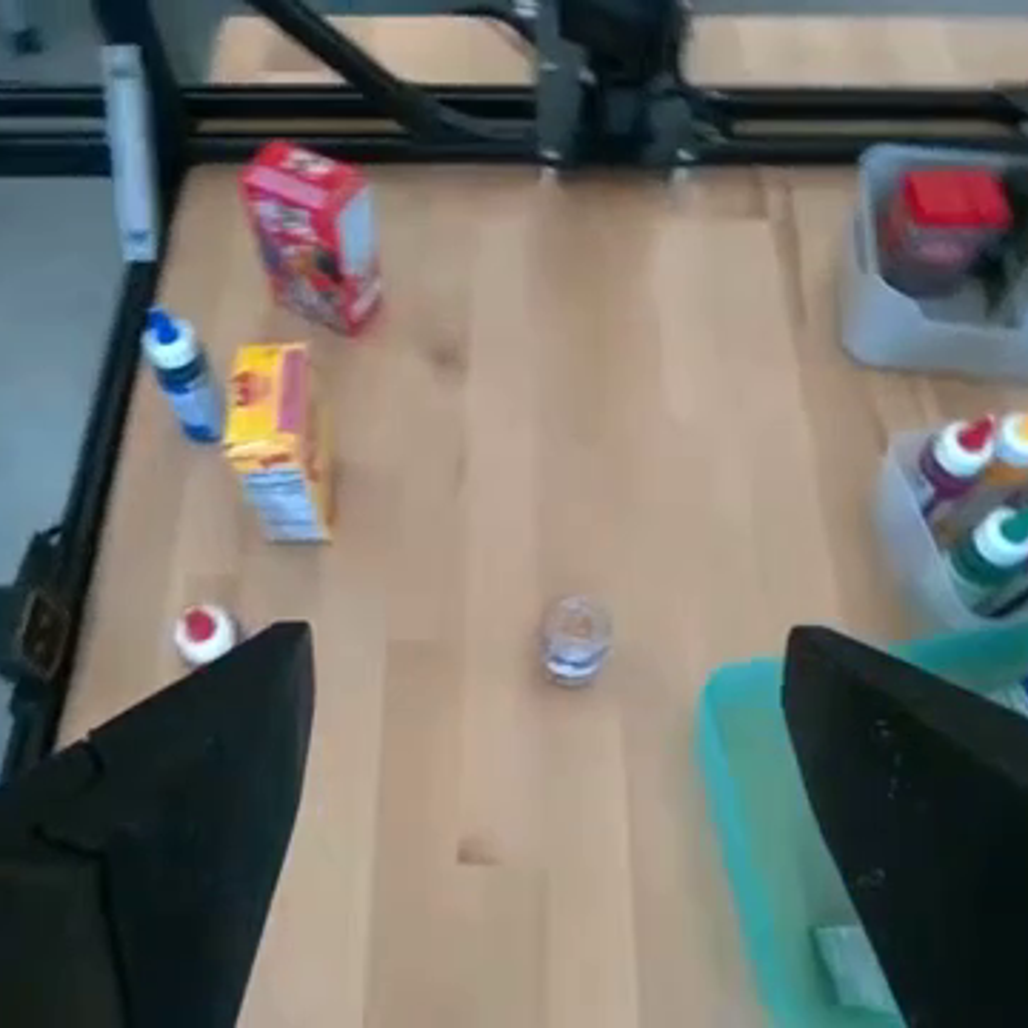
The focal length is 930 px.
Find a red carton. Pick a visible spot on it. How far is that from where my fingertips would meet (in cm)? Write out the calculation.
Where the fingertips would meet: pixel (562, 665), depth ≈ 10.9 cm
Red carton: pixel (309, 201), depth ≈ 57.5 cm
Forward = object depth - fingertip depth = 57.5 - 10.9 = 46.6 cm
Right of the fingertips ≈ -11.1 cm
Down from the fingertips ≈ -20.8 cm
Distance = sqrt(forward^2 + right^2 + down^2) = sqrt(46.6^2 + (-11.1)^2 + (-20.8)^2) = 52.2 cm
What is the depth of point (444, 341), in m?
0.68
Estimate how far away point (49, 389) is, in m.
1.68
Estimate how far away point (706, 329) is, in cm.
67.8
